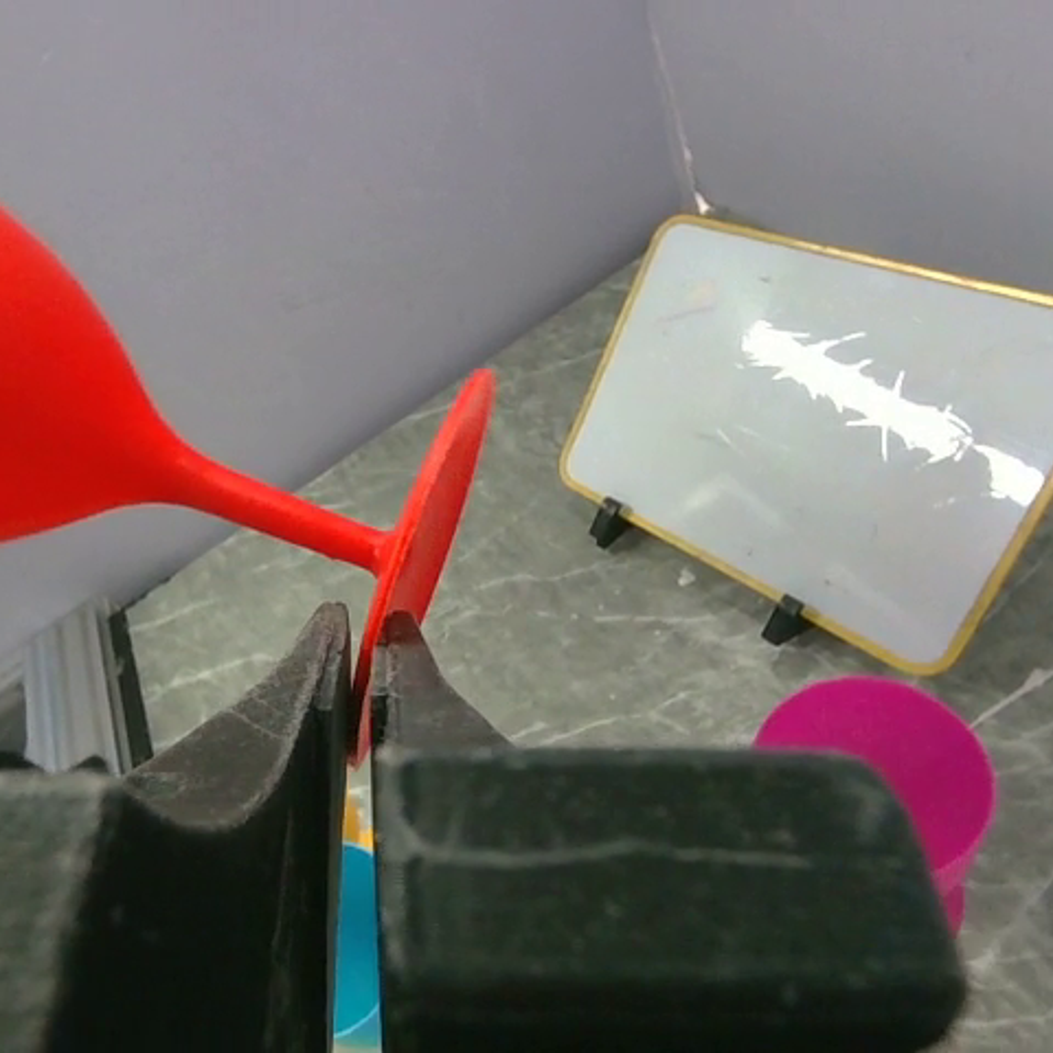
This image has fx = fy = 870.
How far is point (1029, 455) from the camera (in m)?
0.45
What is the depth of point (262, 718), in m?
0.09
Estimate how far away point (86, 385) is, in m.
0.16
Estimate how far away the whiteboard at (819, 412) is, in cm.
55.4
